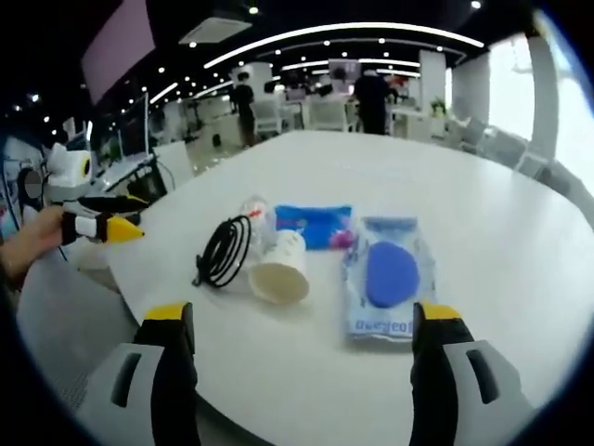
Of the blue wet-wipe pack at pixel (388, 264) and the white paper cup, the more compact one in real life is the white paper cup.
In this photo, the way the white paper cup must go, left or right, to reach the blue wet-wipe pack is right.
